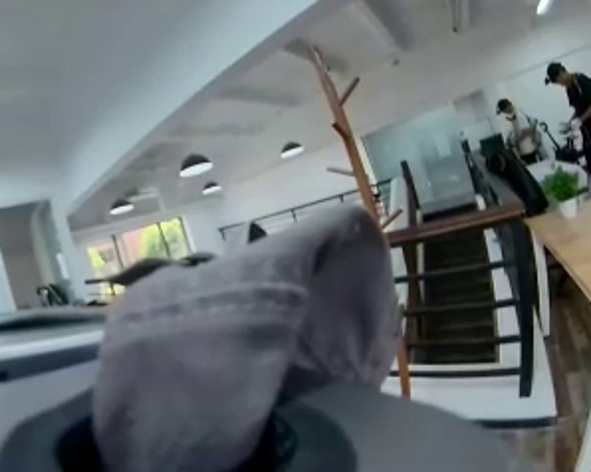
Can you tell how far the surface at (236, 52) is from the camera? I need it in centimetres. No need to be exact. around 154 centimetres
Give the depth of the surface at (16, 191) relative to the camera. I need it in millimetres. around 2849 millimetres
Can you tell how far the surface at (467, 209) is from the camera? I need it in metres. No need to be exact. around 6.32 metres
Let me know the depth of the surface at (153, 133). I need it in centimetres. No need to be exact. around 218 centimetres
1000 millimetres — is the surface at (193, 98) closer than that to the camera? no
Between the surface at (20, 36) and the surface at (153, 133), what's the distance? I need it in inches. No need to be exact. around 77 inches
